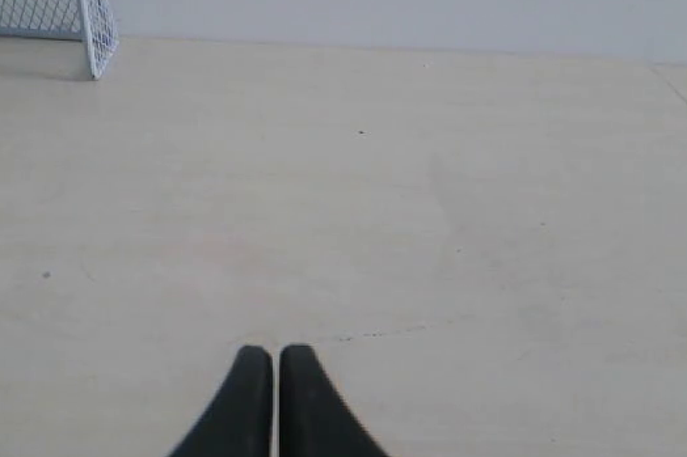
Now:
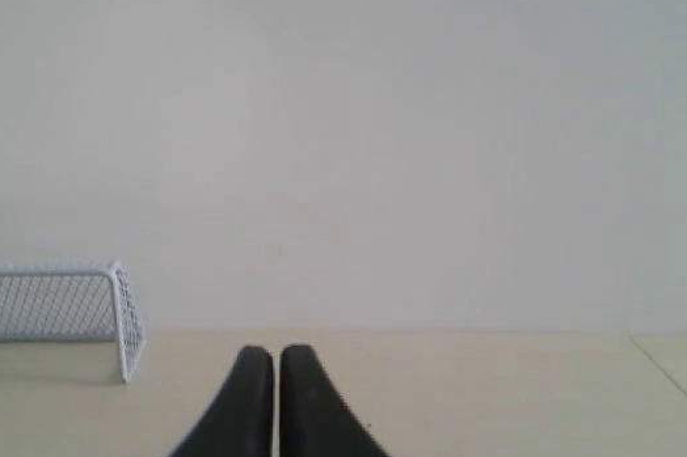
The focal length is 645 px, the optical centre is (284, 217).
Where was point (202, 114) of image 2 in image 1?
out of view
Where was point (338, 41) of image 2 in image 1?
out of view
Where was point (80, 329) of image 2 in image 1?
[42, 23]
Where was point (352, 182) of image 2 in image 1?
out of view
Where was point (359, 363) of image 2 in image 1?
[356, 76]
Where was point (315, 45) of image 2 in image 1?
out of view
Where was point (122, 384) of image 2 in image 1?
[91, 80]
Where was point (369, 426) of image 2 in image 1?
[361, 132]
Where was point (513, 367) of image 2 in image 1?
[523, 87]
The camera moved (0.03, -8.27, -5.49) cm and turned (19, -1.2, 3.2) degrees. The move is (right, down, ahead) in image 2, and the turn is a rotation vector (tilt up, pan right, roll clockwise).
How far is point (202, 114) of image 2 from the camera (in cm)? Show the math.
In image 1: out of view, so can't triangulate
Depth by eye ≈ 64.1 cm
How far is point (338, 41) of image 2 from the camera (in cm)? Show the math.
In image 1: out of view, so can't triangulate
Depth by eye ≈ 61.3 cm
